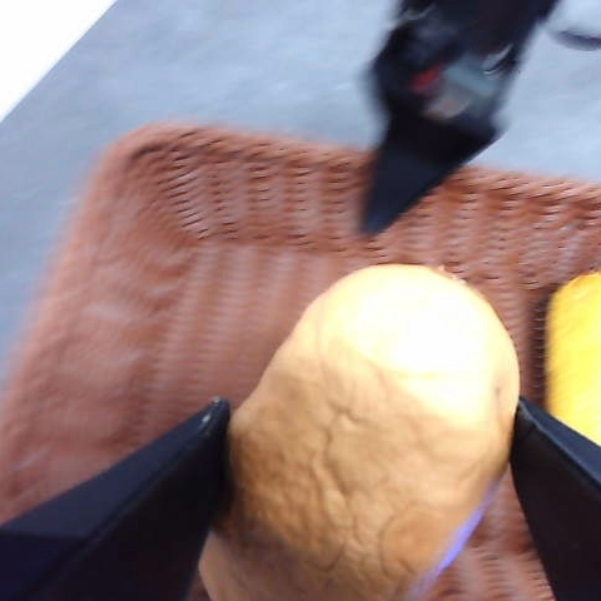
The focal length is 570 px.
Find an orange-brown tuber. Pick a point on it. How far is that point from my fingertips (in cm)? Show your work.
Where the fingertips would meet: pixel (367, 416), depth ~ 13.3 cm
Orange-brown tuber: pixel (377, 425), depth ~ 10.9 cm
Ahead = object depth - fingertip depth = 10.9 - 13.3 = -2.4 cm
Right of the fingertips ~ 0.2 cm
Down from the fingertips ~ -0.3 cm
Distance = sqrt(ahead**2 + right**2 + down**2) = sqrt((-2.4)**2 + 0.2**2 + (-0.3)**2) = 2.4 cm
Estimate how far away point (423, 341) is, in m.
0.112
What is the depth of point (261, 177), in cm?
32.6
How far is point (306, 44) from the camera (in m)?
0.657
